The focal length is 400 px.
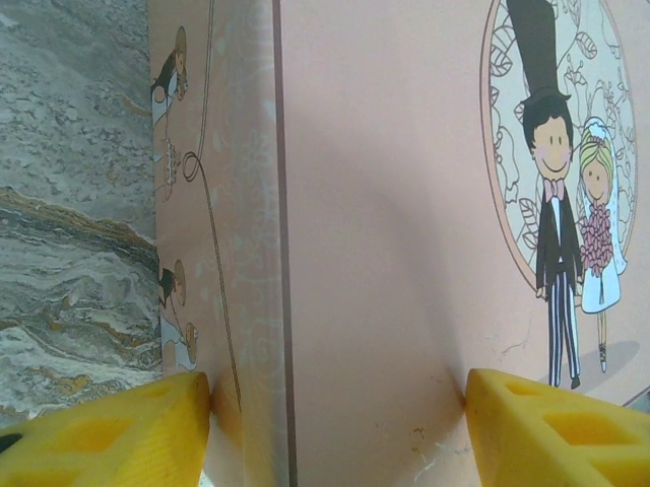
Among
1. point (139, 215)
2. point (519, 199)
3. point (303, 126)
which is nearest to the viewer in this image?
point (303, 126)

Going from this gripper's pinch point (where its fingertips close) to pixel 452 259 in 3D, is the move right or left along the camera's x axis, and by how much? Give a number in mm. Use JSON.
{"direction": "right", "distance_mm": 26}

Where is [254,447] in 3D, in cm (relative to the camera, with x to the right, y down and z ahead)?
(-1.3, 3.6, 7.1)

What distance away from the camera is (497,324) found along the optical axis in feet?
0.32

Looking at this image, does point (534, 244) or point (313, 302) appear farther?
point (534, 244)

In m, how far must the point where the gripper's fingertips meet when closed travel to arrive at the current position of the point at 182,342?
0.04

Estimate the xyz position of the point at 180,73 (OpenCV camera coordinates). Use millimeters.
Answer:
(-36, -42, 96)

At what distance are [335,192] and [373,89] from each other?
0.075 feet

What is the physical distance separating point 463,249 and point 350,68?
0.153 feet

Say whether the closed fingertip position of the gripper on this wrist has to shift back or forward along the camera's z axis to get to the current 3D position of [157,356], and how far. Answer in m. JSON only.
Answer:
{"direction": "forward", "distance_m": 0.040}

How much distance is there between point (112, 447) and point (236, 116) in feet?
0.19

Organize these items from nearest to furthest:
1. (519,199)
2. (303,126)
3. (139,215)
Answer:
(303,126), (519,199), (139,215)

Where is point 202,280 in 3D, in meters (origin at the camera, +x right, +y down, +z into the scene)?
(-0.028, 0.008, 0.089)

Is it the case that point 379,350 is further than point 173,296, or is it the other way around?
point 173,296

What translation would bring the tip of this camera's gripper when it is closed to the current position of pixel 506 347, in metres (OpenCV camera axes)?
(0.044, -0.009, 0.008)

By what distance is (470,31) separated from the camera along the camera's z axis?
94mm

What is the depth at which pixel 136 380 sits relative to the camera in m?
0.13

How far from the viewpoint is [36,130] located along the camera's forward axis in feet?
0.38

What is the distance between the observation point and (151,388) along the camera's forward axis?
0.266ft

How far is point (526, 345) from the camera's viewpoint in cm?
10.7

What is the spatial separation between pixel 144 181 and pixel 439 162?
9.6 centimetres

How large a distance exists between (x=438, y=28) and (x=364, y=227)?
0.05m

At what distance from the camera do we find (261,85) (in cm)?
6.4

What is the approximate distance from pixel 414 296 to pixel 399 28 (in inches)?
2.16

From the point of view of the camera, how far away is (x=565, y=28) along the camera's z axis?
4.72 inches

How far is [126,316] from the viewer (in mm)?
128

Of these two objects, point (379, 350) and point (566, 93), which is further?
point (566, 93)
